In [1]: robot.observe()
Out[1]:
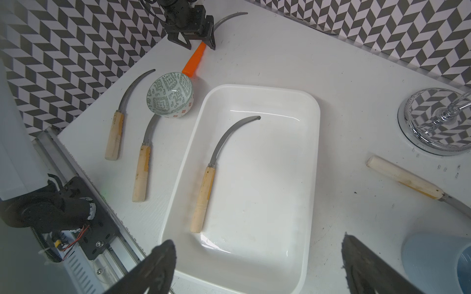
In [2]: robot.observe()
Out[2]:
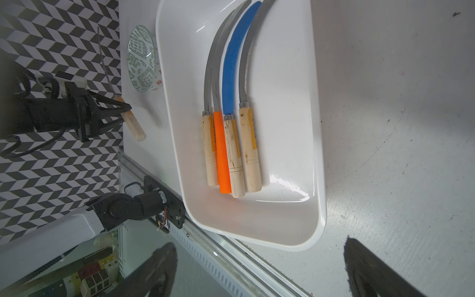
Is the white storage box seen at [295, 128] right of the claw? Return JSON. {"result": true}
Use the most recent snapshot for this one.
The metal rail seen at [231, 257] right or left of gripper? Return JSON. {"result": "left"}
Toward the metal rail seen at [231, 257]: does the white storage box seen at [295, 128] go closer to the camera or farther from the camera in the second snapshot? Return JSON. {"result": "farther"}
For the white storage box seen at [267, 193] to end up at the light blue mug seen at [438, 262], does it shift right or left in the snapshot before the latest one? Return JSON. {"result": "right"}
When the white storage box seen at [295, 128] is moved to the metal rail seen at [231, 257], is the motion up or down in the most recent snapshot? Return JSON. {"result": "down"}
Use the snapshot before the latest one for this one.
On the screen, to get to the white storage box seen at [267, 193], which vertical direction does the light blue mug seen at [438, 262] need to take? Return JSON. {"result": "up"}
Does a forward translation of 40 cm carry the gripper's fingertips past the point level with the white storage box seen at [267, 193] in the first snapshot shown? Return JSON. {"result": true}
